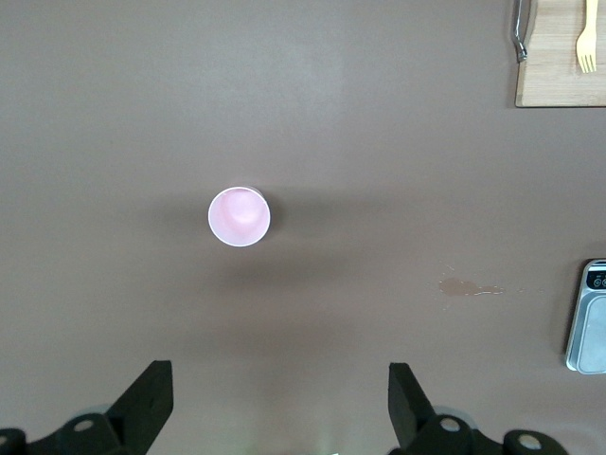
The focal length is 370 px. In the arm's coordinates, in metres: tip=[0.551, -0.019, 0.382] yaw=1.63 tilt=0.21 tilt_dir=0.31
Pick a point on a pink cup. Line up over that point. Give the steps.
Pink cup: pixel (239, 210)
Going straight down, the gripper lands at: (284, 197)
Gap right in the image ≈ -0.065 m
Gap up in the image ≈ -0.016 m
Image right, in the arm's axes = (cos(yaw), sin(yaw)) = (cos(1.63), sin(1.63)) = (-0.059, 0.998)
Image up, in the arm's axes = (-sin(yaw), cos(yaw)) = (-0.998, -0.059)
Move = gap right × image right + gap up × image up = -0.065 × (-0.059, 0.998) + (-0.016) × (-0.998, -0.059) = (0.020, -0.064) m
Target = tip + move = (0.551, -0.019) + (0.020, -0.064) = (0.571, -0.083) m
Length of the move = √(0.020² + (-0.064)²) = 0.067 m
Lined up before the move (within 0.02 m)? 0.067 ≥ 0.02, so no
